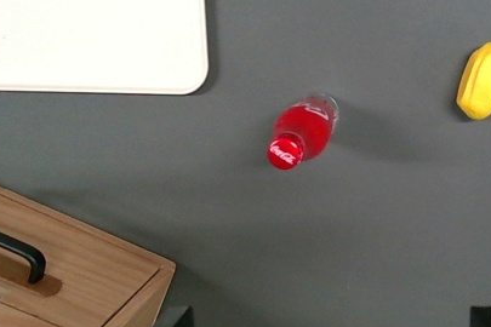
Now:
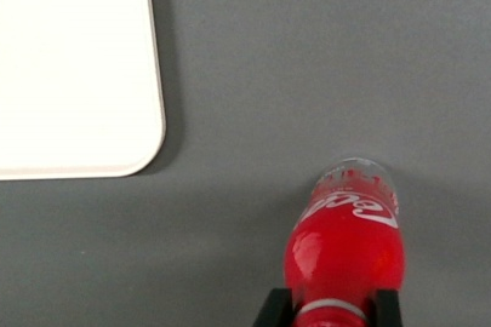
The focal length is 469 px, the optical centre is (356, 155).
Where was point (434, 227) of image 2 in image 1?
[355, 133]
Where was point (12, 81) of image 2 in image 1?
[124, 38]
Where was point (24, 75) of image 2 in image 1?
[131, 35]
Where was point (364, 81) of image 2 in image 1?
[319, 49]
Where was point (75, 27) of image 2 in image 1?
[161, 9]
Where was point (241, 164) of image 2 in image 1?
[250, 91]
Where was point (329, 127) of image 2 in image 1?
[299, 74]
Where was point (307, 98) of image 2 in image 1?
[287, 57]
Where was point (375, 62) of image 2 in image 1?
[325, 39]
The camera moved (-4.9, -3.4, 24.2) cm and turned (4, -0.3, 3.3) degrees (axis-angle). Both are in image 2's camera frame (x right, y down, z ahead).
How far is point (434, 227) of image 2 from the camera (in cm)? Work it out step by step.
Same point in image 1: (355, 133)
Lens distortion: small
Corrected for the turn = (355, 133) rotated by (-4, 0.3, -3.3) degrees = (357, 166)
Disparity in x = 357 − 434 = -77 px
Pixels from centre = 357 − 356 = 1 px
Depth = (focal length × move right − pixels from centre × move ahead) ÷ disparity = (469 × (-4.9) − 1 × 24.2) ÷ (-77) = (-2298.1 − 24.2) ÷ (-77) = -2322.3 ÷ (-77) = 30.2 cm
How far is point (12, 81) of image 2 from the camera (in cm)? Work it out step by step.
Same point in image 1: (124, 38)
Lens distortion: small
Corrected for the turn = (124, 38) rotated by (-4, 0.3, -3.3) degrees = (125, 86)
Disparity in x = 125 − 12 = 113 px
Pixels from centre = 125 − 356 = -231 px
Depth = (focal length × move right − pixels from centre × move ahead) ÷ disparity = (469 × (-4.9) − (-231) × 24.2) ÷ 113 = (-2298.1 − (-5590.2)) ÷ 113 = 3292.1 ÷ 113 = 29.1 cm
